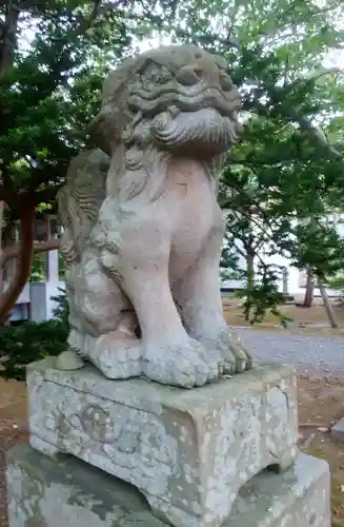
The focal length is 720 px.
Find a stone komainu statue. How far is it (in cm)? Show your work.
Location: (153, 222)
Opposite edges: (143, 374), (162, 49)
Apparent span = √((162 − 143)² + (374 − 49)²) = 326 px
Real span ≈ 75.0 cm
Distance from the camera = focal length × real span ÷ apparent span = 720 × 75.0 ÷ 326 = 165.6 cm
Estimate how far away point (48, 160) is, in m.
2.17
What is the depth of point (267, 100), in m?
2.25
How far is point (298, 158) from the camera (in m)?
2.19
